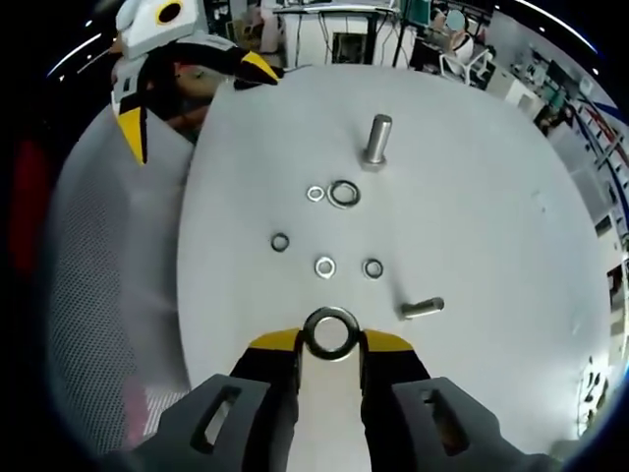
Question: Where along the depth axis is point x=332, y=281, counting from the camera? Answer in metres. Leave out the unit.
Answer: 0.176

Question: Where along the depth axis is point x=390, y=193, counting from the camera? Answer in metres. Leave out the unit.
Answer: 0.214

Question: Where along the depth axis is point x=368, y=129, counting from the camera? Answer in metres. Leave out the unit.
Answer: 0.260

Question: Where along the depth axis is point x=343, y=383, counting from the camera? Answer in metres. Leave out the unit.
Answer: 0.141

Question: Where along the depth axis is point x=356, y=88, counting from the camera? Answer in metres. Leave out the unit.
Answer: 0.318

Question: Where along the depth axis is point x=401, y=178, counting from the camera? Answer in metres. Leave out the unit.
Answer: 0.223

